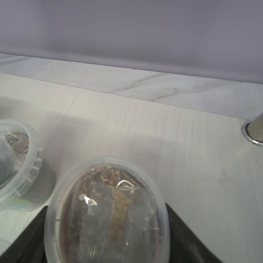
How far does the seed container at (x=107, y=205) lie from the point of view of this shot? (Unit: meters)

0.09 meters.

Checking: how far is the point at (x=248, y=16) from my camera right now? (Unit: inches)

12 inches.

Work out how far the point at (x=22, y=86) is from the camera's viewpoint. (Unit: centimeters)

23 centimeters.

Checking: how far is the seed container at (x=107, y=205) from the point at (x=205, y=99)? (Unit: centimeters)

30 centimeters.

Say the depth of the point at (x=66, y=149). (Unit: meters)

0.17 meters.

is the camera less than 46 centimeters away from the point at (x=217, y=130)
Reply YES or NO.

YES.

